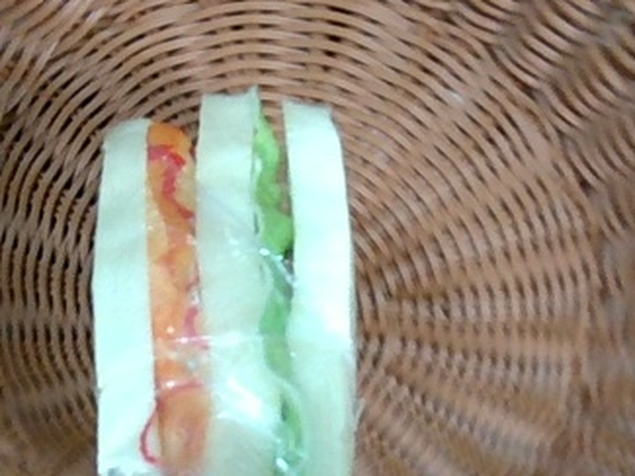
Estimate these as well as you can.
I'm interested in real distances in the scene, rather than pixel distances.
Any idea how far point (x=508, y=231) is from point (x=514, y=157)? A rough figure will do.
1 inch

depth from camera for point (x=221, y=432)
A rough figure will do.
5 inches

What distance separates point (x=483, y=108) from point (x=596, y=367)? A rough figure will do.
4 inches

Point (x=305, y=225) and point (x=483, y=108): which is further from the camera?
point (x=483, y=108)

